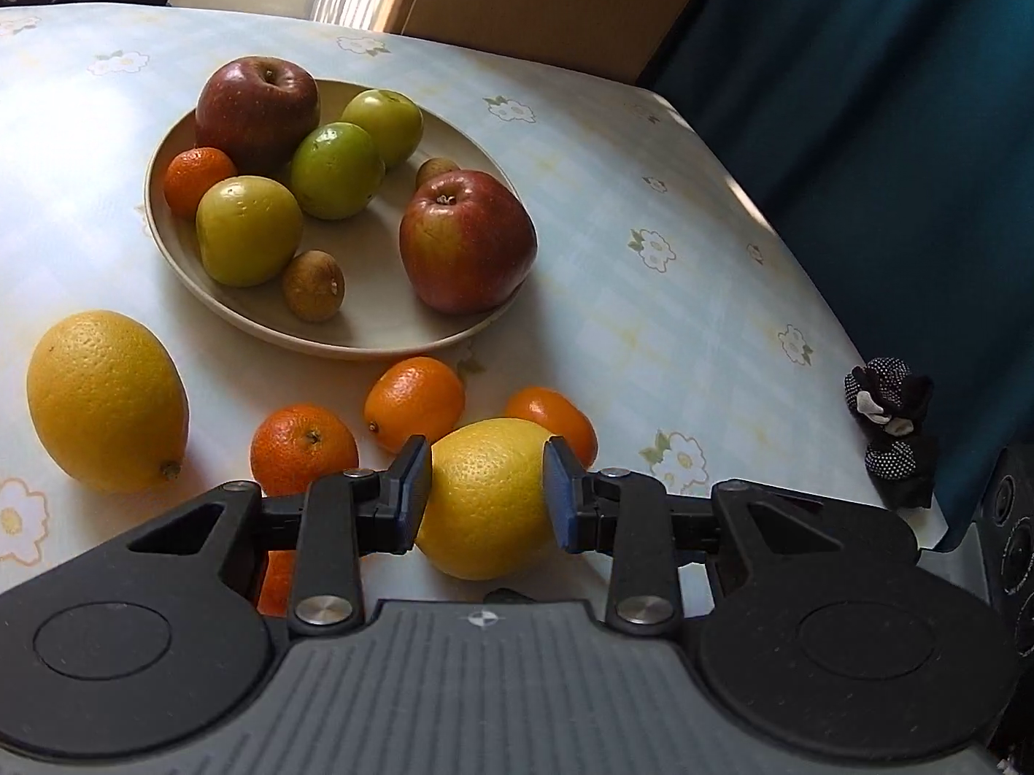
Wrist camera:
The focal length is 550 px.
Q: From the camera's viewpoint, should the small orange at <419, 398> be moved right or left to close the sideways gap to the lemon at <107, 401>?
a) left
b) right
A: a
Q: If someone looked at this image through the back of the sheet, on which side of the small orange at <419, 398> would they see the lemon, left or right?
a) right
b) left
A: a
